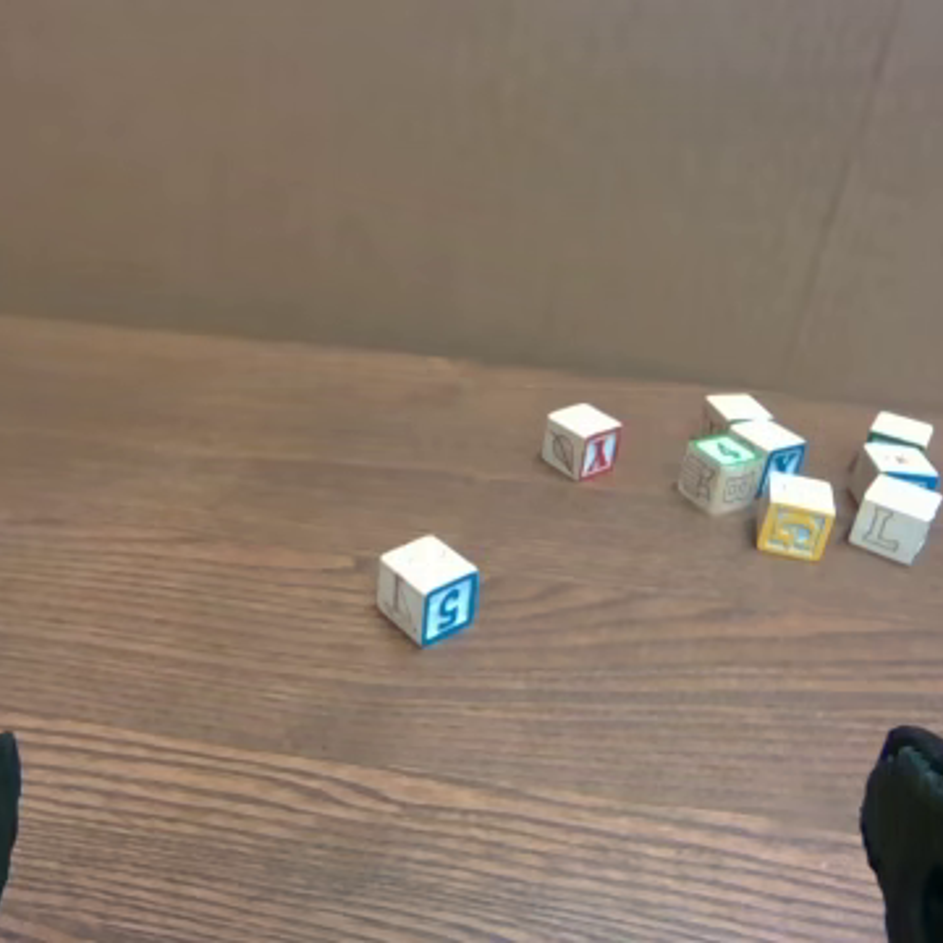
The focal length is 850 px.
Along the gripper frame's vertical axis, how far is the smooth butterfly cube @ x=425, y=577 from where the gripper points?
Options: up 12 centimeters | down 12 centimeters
down 12 centimeters
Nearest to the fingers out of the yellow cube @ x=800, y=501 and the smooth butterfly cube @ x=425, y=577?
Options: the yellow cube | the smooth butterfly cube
the smooth butterfly cube
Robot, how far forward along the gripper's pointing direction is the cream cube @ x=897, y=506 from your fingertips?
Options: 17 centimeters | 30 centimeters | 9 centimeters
30 centimeters
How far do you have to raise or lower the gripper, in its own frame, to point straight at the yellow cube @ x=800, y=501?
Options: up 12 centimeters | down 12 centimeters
down 12 centimeters
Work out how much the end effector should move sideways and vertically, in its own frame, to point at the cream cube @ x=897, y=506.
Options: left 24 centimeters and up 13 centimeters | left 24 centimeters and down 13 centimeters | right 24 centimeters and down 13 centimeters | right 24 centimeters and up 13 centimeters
right 24 centimeters and down 13 centimeters
